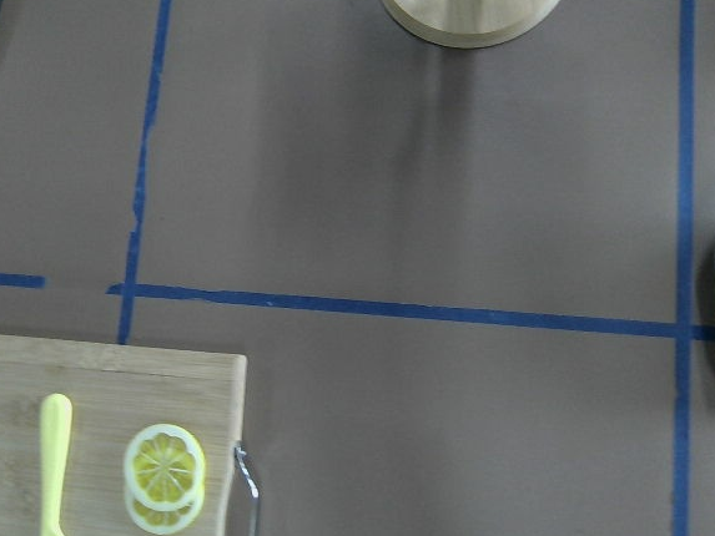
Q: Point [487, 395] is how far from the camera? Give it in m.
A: About 0.406 m
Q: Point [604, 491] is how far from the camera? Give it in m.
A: About 0.390 m
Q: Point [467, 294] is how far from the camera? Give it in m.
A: About 0.416 m
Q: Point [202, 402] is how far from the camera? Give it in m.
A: About 0.413 m
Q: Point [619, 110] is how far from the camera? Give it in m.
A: About 0.419 m
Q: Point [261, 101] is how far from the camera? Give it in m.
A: About 0.453 m
